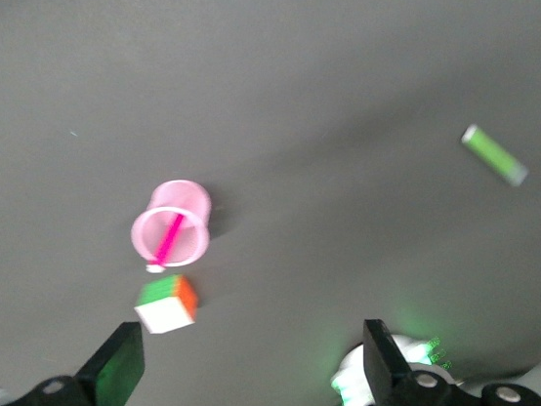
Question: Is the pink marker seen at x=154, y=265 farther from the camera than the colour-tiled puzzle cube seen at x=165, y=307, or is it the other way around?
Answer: The colour-tiled puzzle cube.

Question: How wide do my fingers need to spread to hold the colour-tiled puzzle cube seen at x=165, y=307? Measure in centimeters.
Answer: ~10 cm.

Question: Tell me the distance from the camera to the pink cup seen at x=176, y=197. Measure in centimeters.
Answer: ~52 cm.

